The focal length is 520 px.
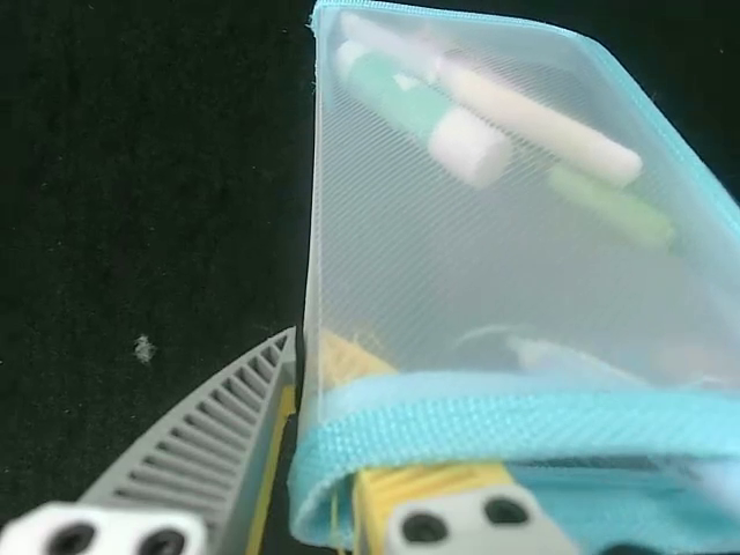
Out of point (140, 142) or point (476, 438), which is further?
point (140, 142)

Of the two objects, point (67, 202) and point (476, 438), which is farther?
point (67, 202)

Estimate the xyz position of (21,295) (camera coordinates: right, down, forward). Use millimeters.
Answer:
(-154, 11, 241)

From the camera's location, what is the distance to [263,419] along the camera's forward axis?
0.283 ft

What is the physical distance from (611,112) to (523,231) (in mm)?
71

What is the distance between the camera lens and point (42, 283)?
242mm

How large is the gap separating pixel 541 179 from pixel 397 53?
78mm

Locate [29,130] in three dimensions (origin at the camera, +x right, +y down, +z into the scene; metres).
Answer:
(-0.154, -0.066, 0.247)

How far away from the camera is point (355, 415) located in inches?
2.94

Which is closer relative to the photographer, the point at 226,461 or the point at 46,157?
the point at 226,461

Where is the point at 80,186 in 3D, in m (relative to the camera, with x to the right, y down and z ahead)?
(-0.129, -0.039, 0.245)

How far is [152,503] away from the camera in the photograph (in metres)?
0.066

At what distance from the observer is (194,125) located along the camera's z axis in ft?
0.829

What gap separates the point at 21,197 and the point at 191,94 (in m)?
0.092

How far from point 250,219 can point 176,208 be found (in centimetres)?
3.4

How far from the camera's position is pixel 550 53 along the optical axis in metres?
0.219

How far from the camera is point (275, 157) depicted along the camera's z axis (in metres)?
0.256

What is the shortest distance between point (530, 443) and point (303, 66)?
23.7 cm

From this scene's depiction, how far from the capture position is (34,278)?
0.242m

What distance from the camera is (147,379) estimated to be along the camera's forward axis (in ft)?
0.803

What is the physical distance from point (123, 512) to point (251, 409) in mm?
30
